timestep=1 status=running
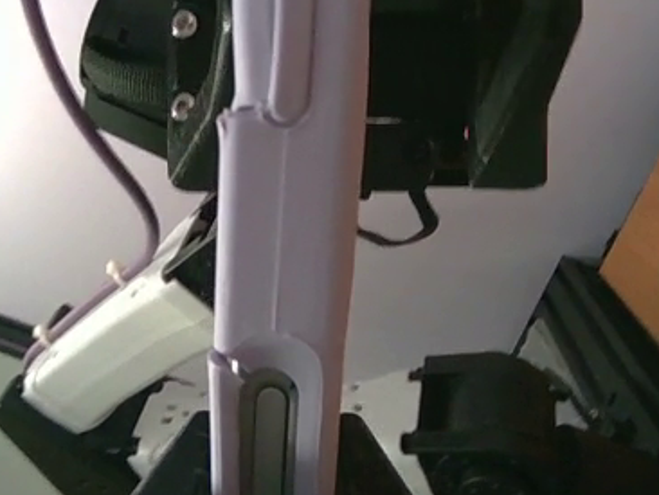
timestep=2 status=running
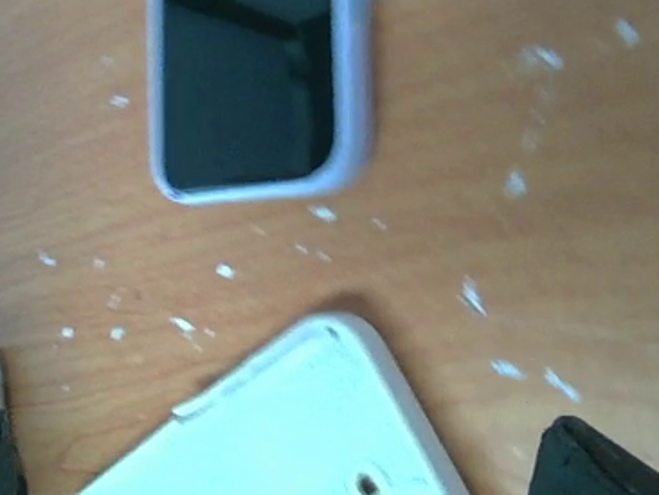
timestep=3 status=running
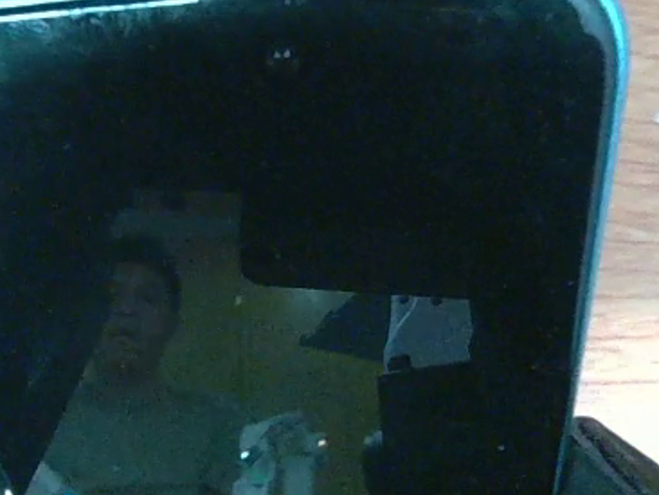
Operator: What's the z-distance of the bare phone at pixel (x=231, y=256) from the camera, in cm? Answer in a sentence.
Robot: In camera coordinates, the bare phone at pixel (x=231, y=256) has a depth of 7.1 cm.
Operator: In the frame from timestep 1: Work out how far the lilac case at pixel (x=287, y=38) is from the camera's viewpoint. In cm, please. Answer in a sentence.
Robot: From where the picture was taken, the lilac case at pixel (x=287, y=38) is about 6.0 cm away.
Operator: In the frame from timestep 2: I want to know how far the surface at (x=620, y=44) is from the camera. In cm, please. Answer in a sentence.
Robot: Seen from the camera, the surface at (x=620, y=44) lies at a depth of 15.5 cm.
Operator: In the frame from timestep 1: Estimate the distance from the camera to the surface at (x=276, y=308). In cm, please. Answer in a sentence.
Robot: From where the picture was taken, the surface at (x=276, y=308) is about 6.5 cm away.
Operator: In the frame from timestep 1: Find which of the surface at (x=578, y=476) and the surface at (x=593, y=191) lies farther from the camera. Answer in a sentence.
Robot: Between the surface at (x=578, y=476) and the surface at (x=593, y=191), the one lying at greater depth is the surface at (x=593, y=191).
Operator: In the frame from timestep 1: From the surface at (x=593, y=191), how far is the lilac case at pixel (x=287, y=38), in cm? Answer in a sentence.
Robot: The distance separating the surface at (x=593, y=191) and the lilac case at pixel (x=287, y=38) is roughly 67.5 cm.
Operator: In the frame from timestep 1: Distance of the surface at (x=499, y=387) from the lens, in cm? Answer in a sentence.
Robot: Relative to the camera, the surface at (x=499, y=387) sits at a depth of 40.6 cm.
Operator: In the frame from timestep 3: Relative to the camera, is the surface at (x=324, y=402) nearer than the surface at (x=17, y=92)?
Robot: No
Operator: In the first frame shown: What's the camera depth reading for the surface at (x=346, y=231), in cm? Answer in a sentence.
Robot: Seen from the camera, the surface at (x=346, y=231) lies at a depth of 6.6 cm.
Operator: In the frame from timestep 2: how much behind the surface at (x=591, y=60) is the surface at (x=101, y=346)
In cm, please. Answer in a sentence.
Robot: The distance from the camera to the surface at (x=101, y=346) minus the distance to the surface at (x=591, y=60) comes out to 9.5 cm.
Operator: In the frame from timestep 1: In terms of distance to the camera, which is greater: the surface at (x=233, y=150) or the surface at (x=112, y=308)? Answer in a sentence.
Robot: Of the surface at (x=233, y=150) and the surface at (x=112, y=308), the one sitting further away is the surface at (x=112, y=308).
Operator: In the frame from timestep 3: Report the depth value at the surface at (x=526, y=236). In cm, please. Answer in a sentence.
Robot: Seen from the camera, the surface at (x=526, y=236) lies at a depth of 7.0 cm.
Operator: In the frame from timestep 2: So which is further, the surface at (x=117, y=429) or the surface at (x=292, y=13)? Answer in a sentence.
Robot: Between the surface at (x=117, y=429) and the surface at (x=292, y=13), the one lying at greater depth is the surface at (x=117, y=429).
